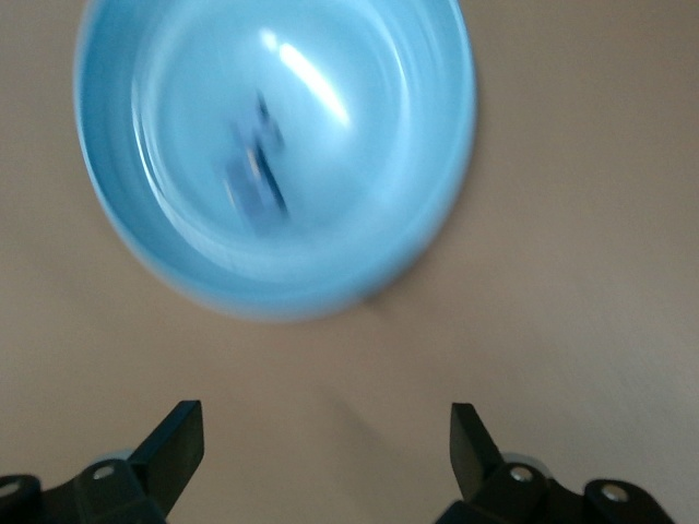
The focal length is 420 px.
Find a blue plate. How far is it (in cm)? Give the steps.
Location: (277, 146)
Opposite edges: (85, 159), (466, 159)
Apparent size = 466 - 85 = 381 px
Real size ≈ 19.1 cm
Distance from the camera = focal length × real size / apparent size = 420 × 19.1 / 381 = 21.1 cm
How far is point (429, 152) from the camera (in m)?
0.197
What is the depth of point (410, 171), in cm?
20.4
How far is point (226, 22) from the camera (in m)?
0.215
